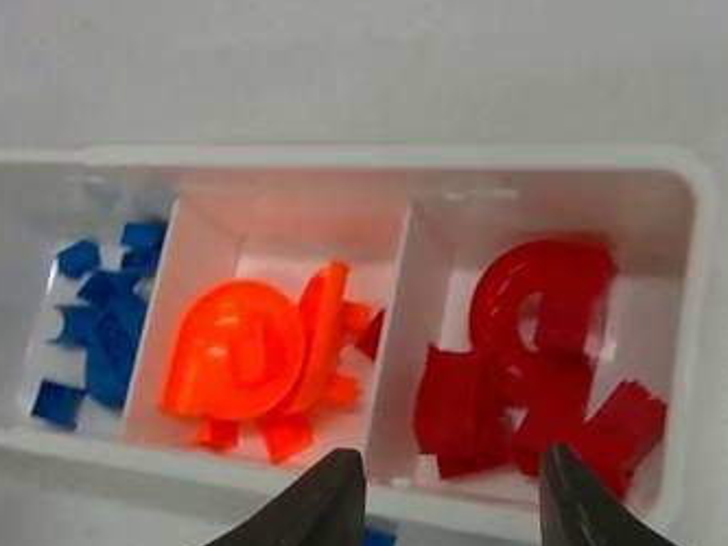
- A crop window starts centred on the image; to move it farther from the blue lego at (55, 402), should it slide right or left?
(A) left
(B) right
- B
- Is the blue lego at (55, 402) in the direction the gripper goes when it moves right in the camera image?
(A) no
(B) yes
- A
